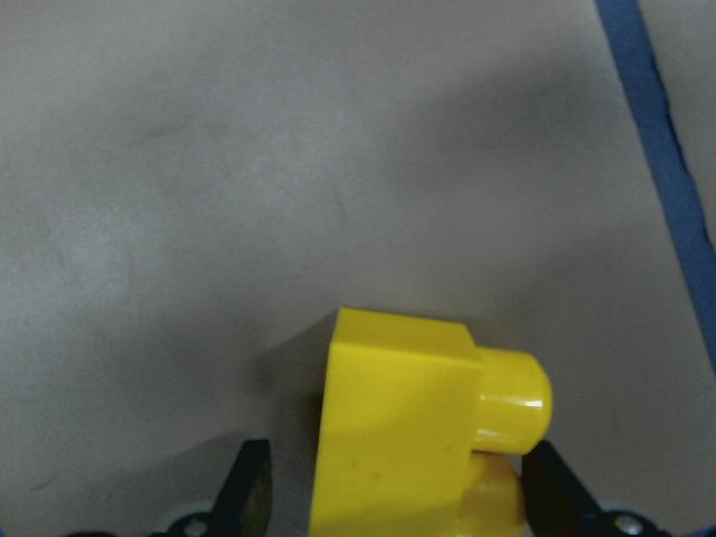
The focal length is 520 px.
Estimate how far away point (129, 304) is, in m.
0.156
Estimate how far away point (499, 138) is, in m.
0.142
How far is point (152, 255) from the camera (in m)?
0.153
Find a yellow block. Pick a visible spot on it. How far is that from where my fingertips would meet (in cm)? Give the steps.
Where the fingertips would meet: at (401, 456), depth ≈ 16.0 cm
Yellow block: at (416, 397), depth ≈ 12.7 cm
Forward = object depth - fingertip depth = 12.7 - 16.0 = -3.3 cm
Right of the fingertips ≈ 0.1 cm
Down from the fingertips ≈ -2.6 cm
Distance = sqrt(forward^2 + right^2 + down^2) = sqrt((-3.3)^2 + 0.1^2 + (-2.6)^2) = 4.2 cm
